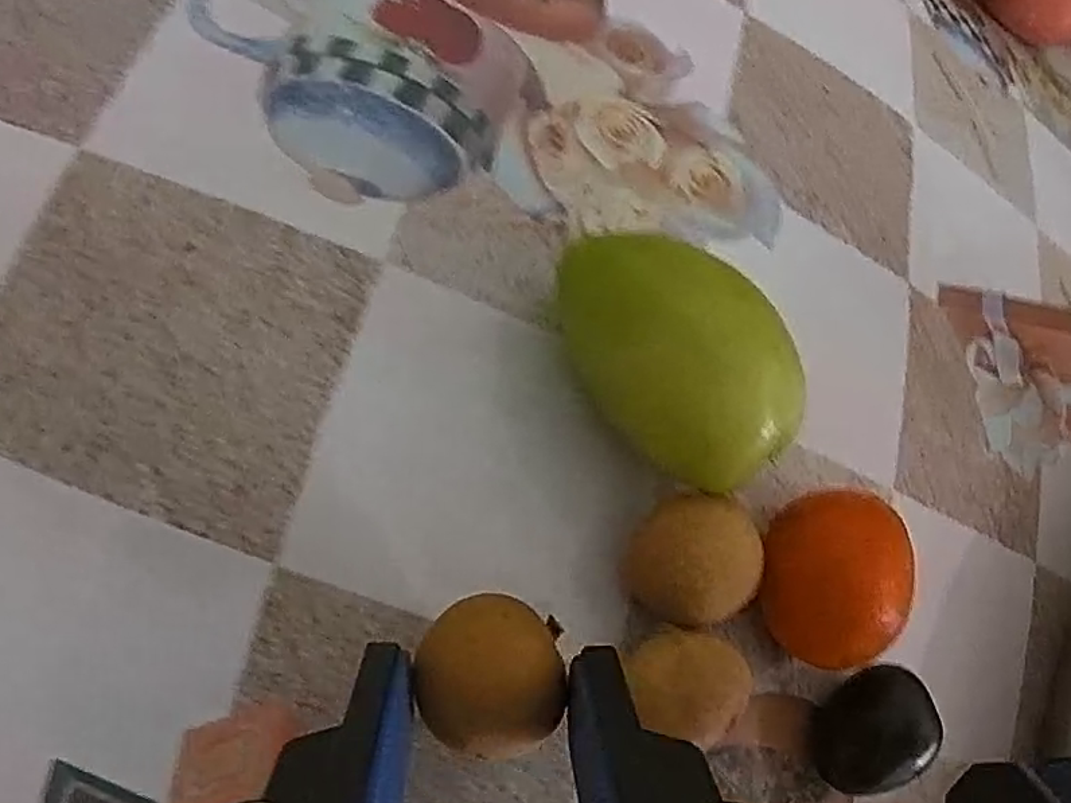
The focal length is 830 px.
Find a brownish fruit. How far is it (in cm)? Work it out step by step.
Location: (693, 561)
Edges: (629, 540), (759, 577)
Apparent size = sqrt((759 - 629)^2 + (577 - 540)^2) = 135 px
Actual size: about 2.5 cm
Depth = focal length * actual size / apparent size = 830 * 2.5 / 135 = 15.4 cm
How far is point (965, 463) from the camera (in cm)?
19.7
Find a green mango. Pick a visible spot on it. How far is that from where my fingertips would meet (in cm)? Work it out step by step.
Where the fingertips would meet: pixel (478, 665), depth: about 13.1 cm
Green mango: pixel (678, 349), depth: about 13.6 cm
Ahead = object depth - fingertip depth = 13.6 - 13.1 = 0.5 cm
Right of the fingertips: about 3.4 cm
Down from the fingertips: about -5.2 cm
Straight-line distance = sqrt(ahead^2 + right^2 + down^2) = sqrt(0.5^2 + 3.4^2 + (-5.2)^2) = 6.2 cm
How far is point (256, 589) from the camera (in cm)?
13.5
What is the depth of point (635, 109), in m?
0.18
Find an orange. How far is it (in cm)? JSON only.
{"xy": [836, 597], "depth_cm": 14.3}
